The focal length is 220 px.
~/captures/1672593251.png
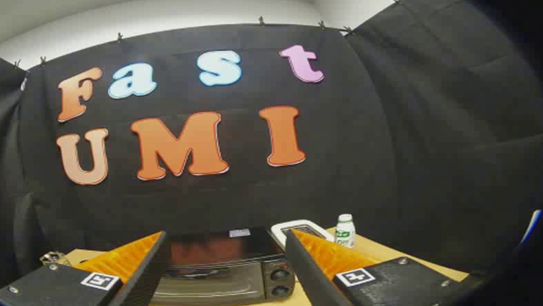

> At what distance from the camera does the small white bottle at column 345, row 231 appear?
The small white bottle at column 345, row 231 is at a depth of 57.9 cm.
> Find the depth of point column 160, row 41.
In this image, the depth of point column 160, row 41 is roughly 90.9 cm.
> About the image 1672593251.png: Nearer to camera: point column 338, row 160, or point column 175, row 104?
Between point column 175, row 104 and point column 338, row 160, the nearer to the camera turns out to be point column 175, row 104.
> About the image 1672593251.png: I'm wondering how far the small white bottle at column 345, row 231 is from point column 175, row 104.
distance from point column 175, row 104 to the small white bottle at column 345, row 231 is roughly 85.6 cm
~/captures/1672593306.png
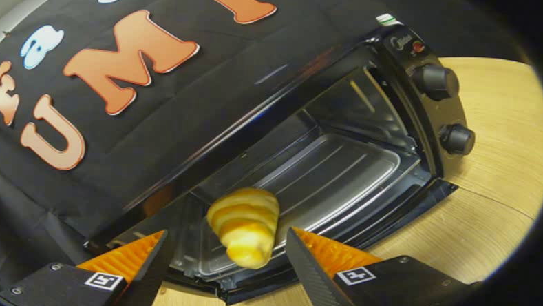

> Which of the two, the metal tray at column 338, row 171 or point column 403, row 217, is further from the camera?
As for the metal tray at column 338, row 171 and point column 403, row 217, the farther away is the metal tray at column 338, row 171.
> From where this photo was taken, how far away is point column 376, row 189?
In this image, the depth of point column 376, row 189 is roughly 20.3 cm.
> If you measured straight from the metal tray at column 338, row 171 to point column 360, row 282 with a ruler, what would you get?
The real-world distance between the metal tray at column 338, row 171 and point column 360, row 282 is approximately 18.1 cm.
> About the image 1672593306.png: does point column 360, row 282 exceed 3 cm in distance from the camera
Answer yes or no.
Yes.
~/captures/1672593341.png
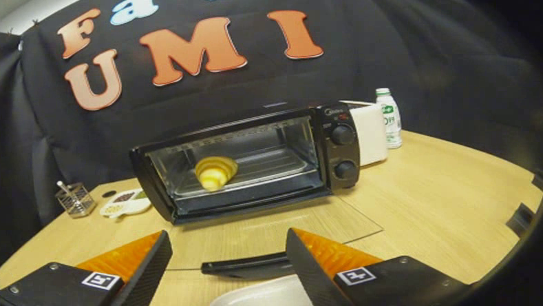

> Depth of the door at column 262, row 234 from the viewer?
The door at column 262, row 234 appears at a camera distance of 33.6 cm.
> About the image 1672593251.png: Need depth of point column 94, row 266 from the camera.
From where the picture was taken, point column 94, row 266 is about 7.0 cm away.
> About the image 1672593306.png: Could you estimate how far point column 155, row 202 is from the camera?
Point column 155, row 202 appears at a camera distance of 14.2 cm.
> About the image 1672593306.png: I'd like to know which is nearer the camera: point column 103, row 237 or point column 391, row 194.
From the camera's viewpoint, the closer of point column 103, row 237 and point column 391, row 194 is point column 103, row 237.
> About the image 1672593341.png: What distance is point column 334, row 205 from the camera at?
The estimated depth of point column 334, row 205 from the camera is 37.7 cm.
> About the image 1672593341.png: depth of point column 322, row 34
The depth of point column 322, row 34 is 84.9 cm.
